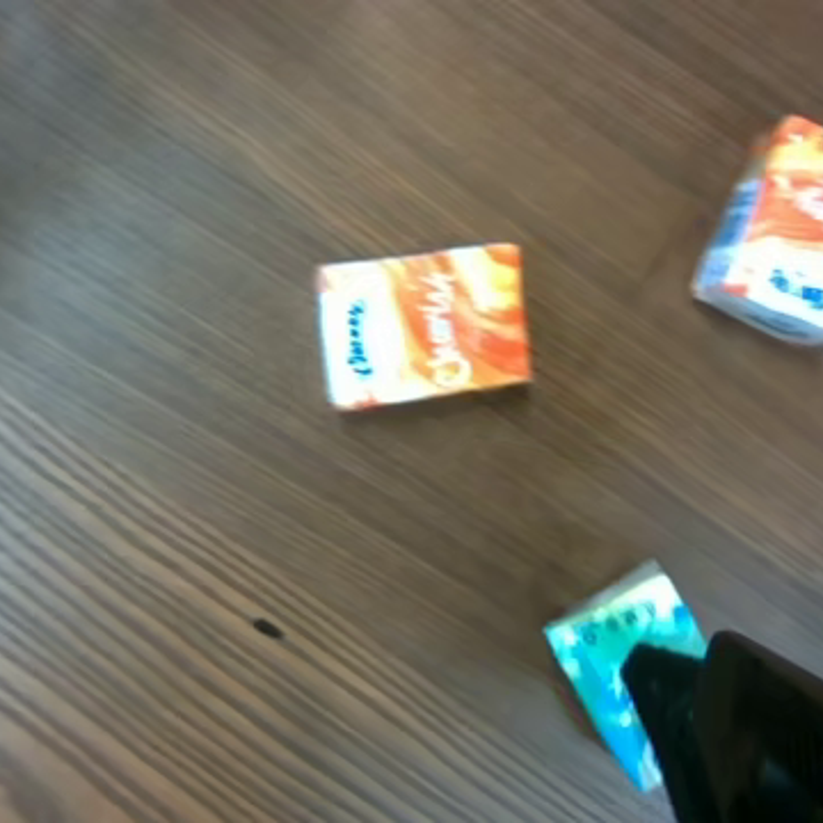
Q1. Compared with the small orange carton located at (421,316), is the teal packet on the right or the left in the picture?
A1. Right

Q2. The small orange carton located at (421,316) wider than 3.9 centimetres?
A2. Yes

Q3. Relative to where the small orange carton located at (421,316) is in the frame, is the teal packet up or down?
A3. Down

